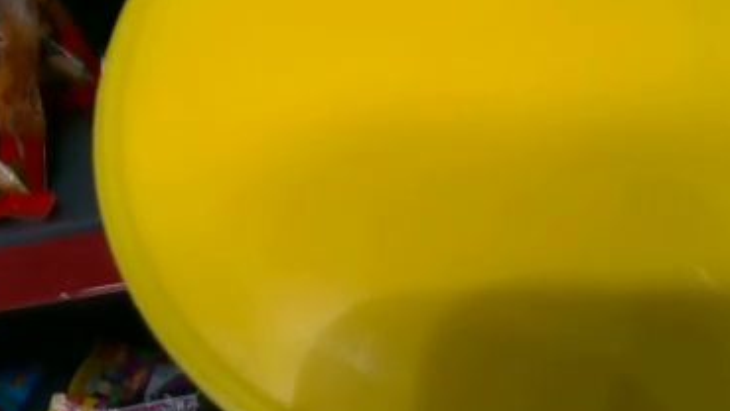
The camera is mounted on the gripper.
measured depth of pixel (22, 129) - 46.4cm
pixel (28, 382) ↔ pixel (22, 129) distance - 55.3cm
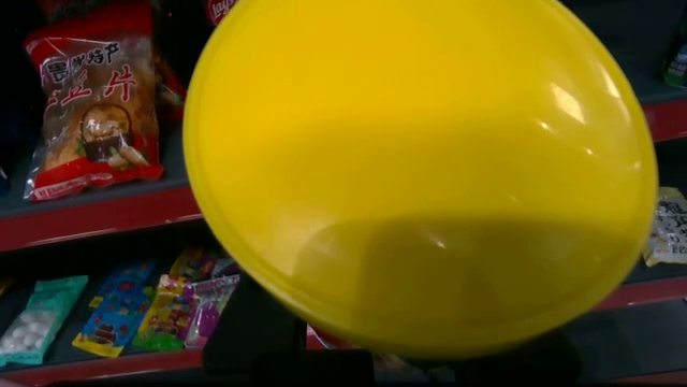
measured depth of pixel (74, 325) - 80.9cm
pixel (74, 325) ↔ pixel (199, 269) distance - 30.9cm
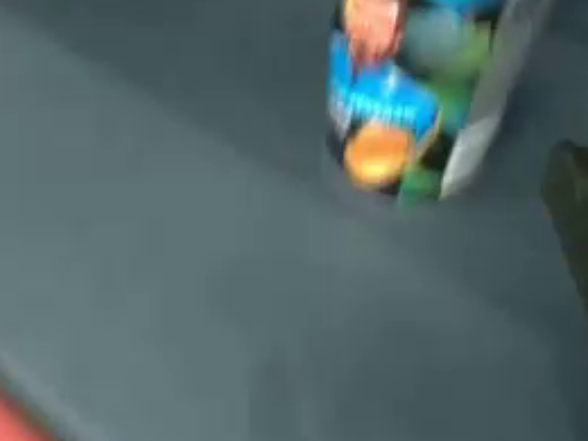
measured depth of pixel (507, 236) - 31.4cm
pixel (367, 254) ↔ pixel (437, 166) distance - 4.4cm
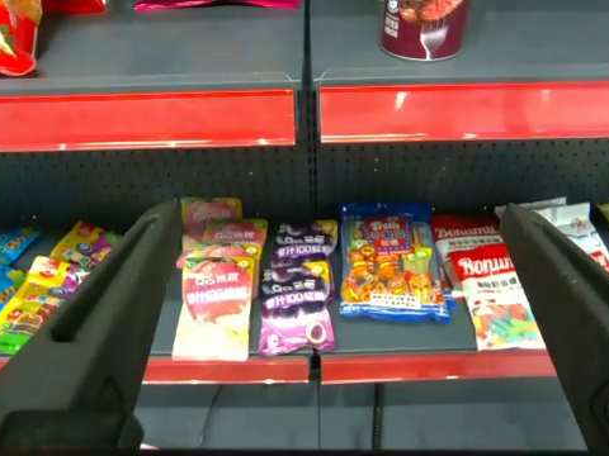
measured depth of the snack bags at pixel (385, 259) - 66.5cm
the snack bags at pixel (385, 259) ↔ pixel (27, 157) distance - 62.2cm
